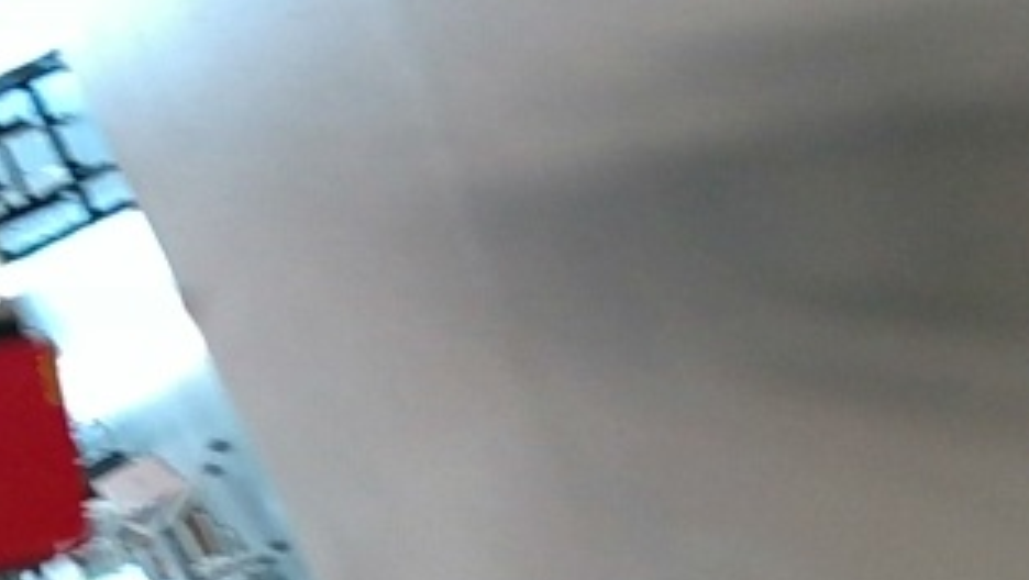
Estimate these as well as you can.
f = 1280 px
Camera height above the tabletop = 30 centimetres
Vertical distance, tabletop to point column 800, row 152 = 0 centimetres
